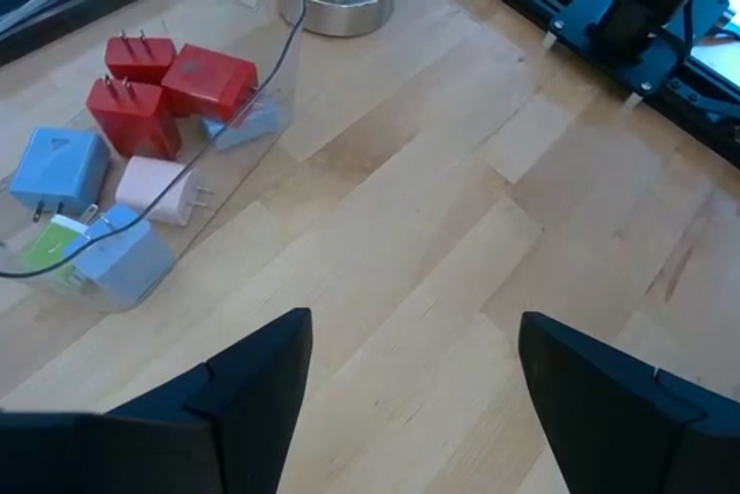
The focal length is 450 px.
**Question:** With fingers that open to 5 inches, is the red block at (211,80) too wide for the gripper to close around it? Answer in JSON.
**Answer:** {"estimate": false}

**Question:** So if the red plug at (126,103) were to go to where the red block at (211,80) is, what's that move in the camera's left/right, up/down and forward/back? Measure in inches. Positive means left and up and forward. Answer in JSON.
**Answer:** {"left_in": -2.1, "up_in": 0.9, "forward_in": 0.7}

